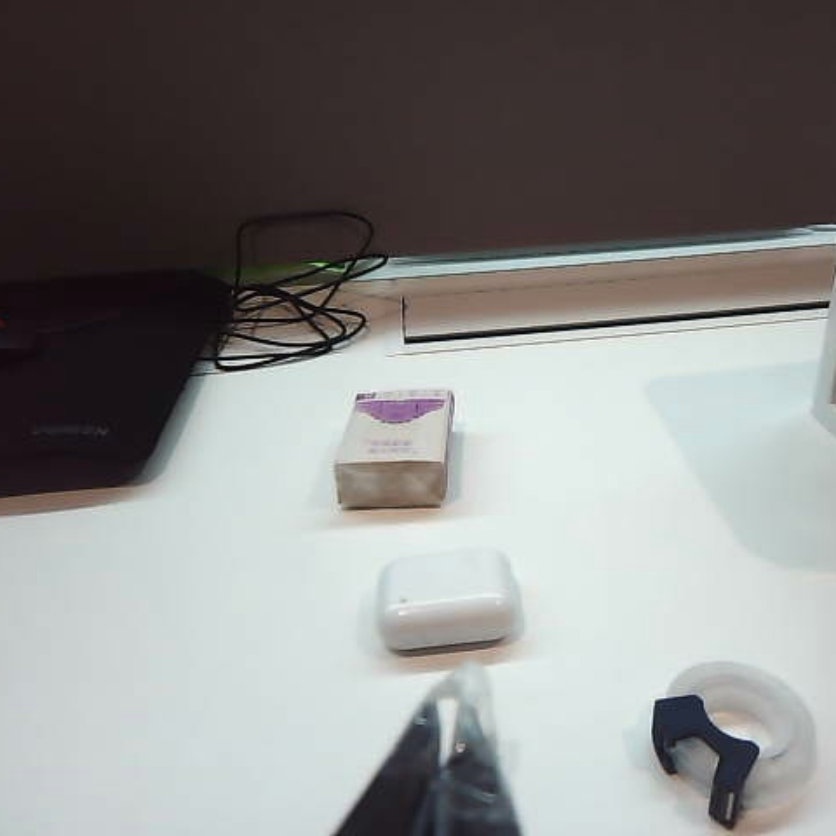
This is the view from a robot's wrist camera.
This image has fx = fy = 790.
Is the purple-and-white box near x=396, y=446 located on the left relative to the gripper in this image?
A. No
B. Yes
B
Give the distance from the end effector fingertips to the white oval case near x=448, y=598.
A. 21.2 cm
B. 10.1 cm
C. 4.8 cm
A
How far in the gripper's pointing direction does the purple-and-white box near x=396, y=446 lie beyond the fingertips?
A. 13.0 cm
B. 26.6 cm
B
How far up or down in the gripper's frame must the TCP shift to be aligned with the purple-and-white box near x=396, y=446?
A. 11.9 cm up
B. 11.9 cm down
B
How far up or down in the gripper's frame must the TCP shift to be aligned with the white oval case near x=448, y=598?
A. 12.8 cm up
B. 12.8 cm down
B
